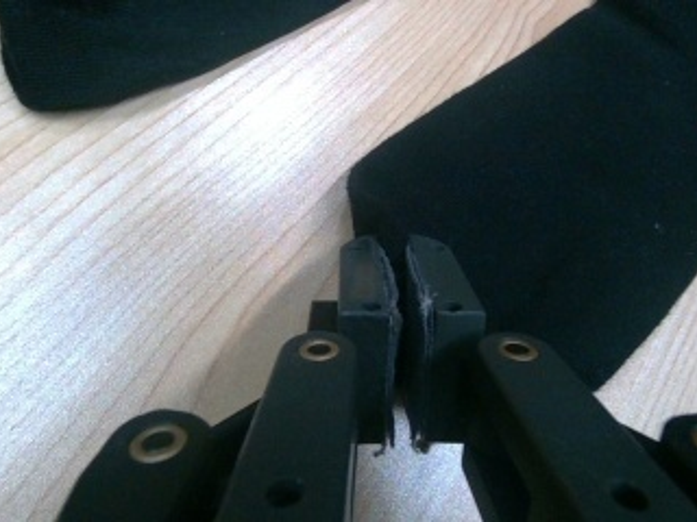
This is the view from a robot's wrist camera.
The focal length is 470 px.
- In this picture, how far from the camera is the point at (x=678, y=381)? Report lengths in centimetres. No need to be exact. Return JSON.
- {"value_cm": 12}
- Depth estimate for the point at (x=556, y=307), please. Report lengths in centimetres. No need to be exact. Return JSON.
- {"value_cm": 11}
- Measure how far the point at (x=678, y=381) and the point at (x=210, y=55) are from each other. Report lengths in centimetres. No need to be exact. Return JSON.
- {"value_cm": 15}
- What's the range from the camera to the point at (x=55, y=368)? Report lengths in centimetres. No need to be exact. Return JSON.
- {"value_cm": 9}
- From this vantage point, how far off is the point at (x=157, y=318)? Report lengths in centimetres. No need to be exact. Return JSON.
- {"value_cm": 10}
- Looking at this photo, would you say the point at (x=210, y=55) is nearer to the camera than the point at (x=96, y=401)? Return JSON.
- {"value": false}
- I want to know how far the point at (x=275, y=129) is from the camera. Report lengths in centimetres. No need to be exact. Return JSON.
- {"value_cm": 12}
